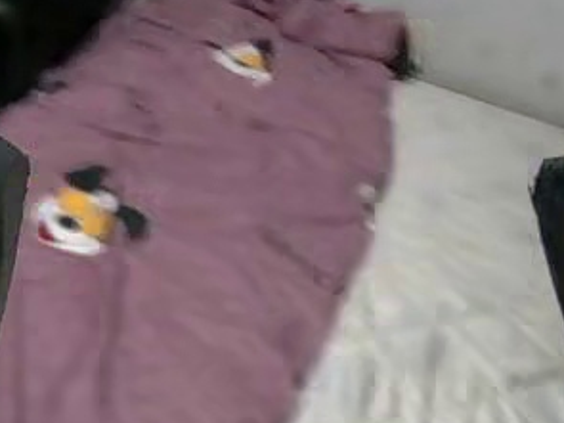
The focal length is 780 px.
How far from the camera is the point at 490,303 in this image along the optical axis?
2.749 ft

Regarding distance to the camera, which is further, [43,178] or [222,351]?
[43,178]

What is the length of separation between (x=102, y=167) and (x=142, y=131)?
9.7 centimetres

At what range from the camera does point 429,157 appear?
1.092 meters

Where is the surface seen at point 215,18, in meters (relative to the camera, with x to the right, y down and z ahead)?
(-0.103, -0.294, 1.160)

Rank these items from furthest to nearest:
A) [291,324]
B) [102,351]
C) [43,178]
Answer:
[43,178]
[291,324]
[102,351]

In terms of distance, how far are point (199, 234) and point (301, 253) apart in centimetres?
10.4

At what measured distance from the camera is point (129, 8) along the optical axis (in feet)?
3.882

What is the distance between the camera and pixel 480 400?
2.331ft

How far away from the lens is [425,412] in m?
0.679

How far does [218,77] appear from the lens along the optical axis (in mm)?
1023

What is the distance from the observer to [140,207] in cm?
76.2

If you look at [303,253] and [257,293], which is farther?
[303,253]

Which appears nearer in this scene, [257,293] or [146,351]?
[146,351]

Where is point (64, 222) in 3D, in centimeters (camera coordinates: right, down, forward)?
(-20.5, 1.1, 71.9)

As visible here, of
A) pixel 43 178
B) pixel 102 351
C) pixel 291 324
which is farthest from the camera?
pixel 43 178

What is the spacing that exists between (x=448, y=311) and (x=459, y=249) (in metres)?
0.124

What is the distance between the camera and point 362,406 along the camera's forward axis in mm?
663

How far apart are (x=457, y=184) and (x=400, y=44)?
0.309 meters

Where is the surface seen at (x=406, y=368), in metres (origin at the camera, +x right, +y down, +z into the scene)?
(0.108, 0.137, 0.717)

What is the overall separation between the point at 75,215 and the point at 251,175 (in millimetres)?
217

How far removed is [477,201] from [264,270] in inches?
15.57

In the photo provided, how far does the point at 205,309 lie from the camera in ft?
2.196
